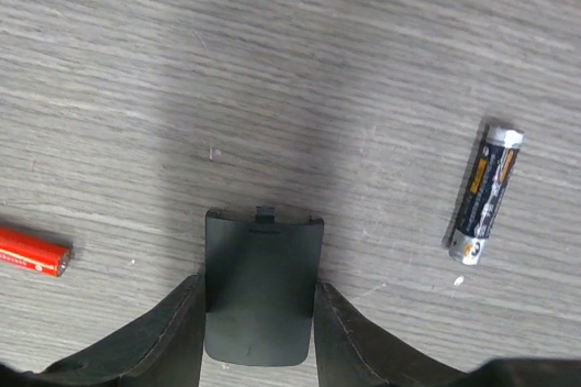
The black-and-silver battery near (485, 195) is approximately one centimetre in width.
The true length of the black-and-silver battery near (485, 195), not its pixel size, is four centimetres.
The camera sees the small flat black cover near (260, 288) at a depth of fourteen centimetres.
